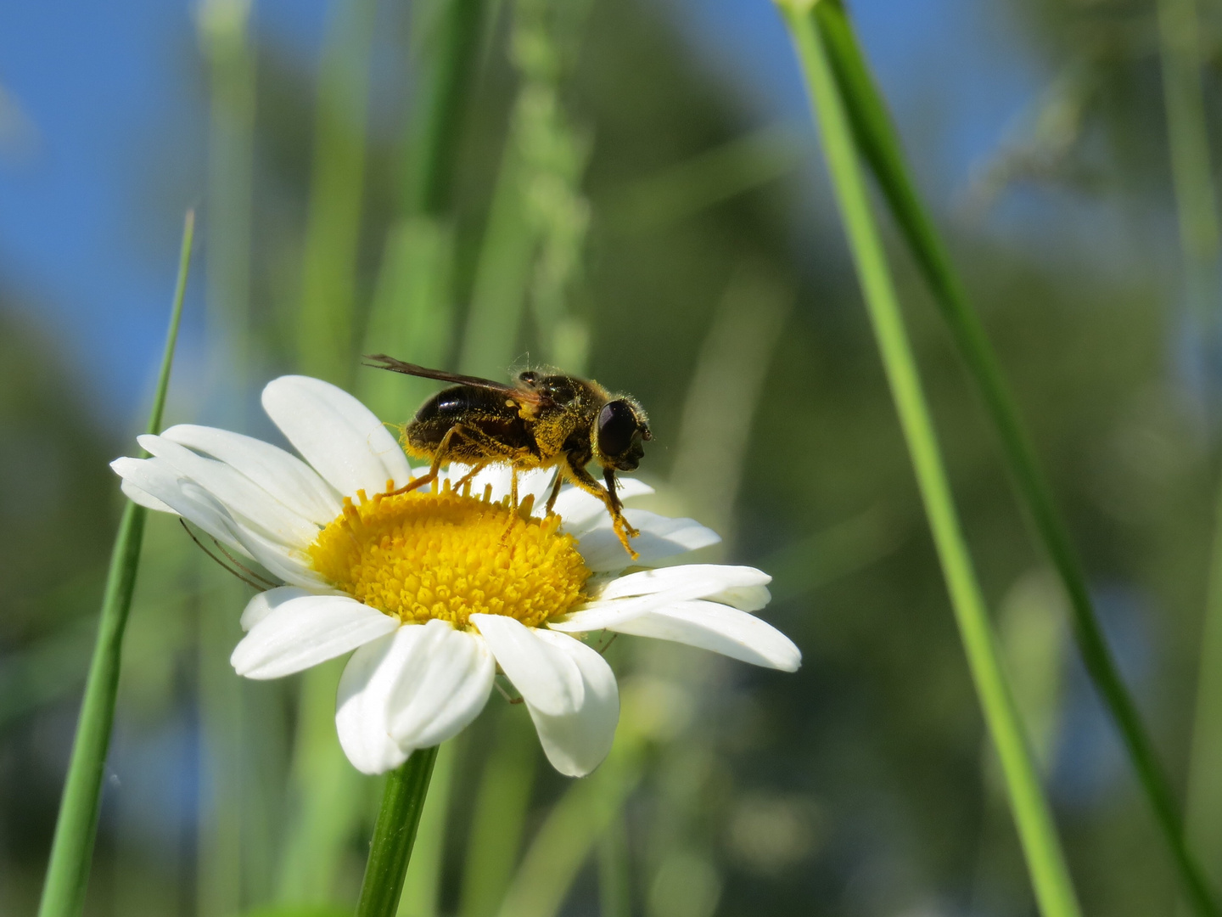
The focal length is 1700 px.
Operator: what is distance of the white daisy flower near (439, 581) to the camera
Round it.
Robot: 8cm
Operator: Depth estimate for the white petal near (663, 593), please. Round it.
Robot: 8cm
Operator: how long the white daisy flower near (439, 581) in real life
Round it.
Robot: 3cm
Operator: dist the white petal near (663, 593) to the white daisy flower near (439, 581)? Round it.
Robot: 1cm
